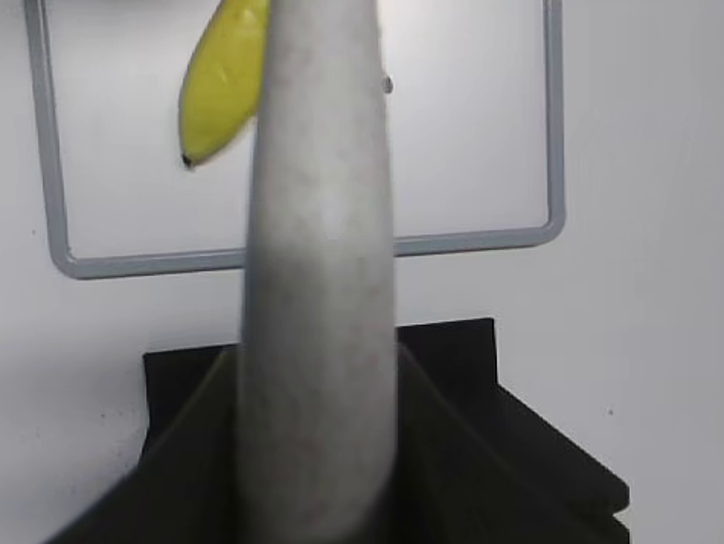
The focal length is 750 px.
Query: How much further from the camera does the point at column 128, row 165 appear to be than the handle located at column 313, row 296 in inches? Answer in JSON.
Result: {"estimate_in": 8.9}
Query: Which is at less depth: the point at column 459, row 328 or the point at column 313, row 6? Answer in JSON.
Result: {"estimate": "point at column 313, row 6"}
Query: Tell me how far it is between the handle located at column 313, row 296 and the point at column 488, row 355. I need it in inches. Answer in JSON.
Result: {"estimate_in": 10.9}
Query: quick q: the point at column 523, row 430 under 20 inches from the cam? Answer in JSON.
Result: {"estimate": true}
